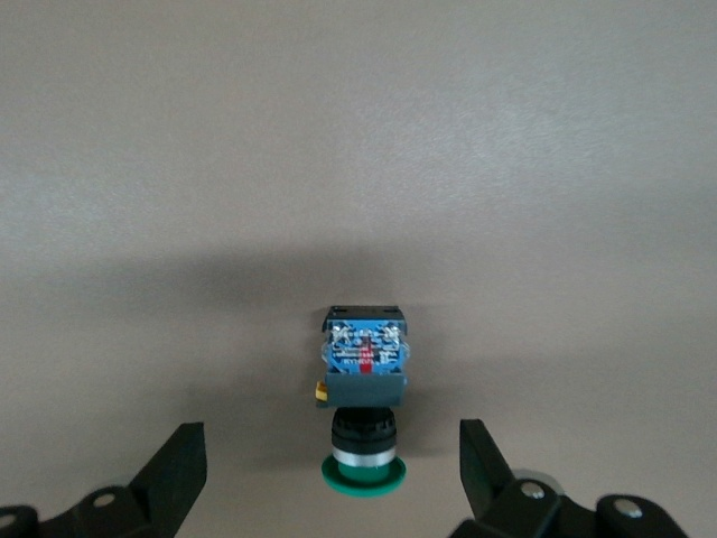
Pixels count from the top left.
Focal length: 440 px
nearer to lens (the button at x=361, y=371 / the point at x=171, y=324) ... button at x=361, y=371
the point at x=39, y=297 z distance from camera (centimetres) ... 21
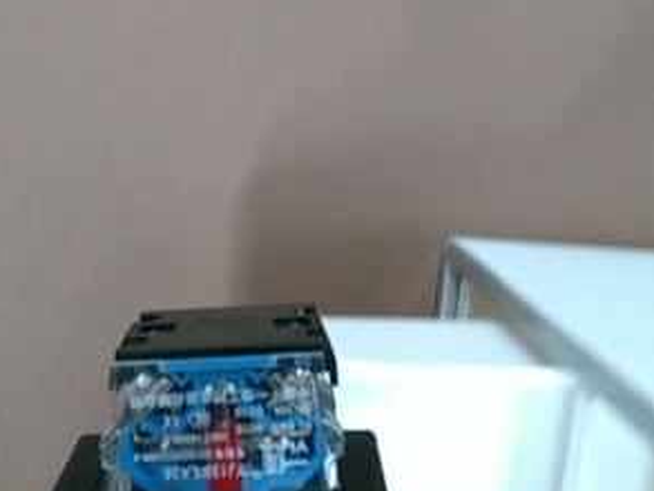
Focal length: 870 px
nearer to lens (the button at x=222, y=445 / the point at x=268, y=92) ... button at x=222, y=445
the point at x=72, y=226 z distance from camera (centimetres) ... 40
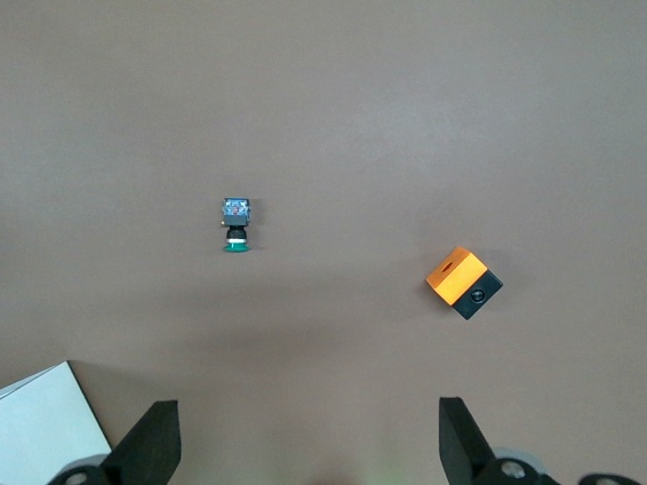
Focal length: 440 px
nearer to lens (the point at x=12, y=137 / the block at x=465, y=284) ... block at x=465, y=284
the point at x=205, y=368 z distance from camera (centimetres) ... 71
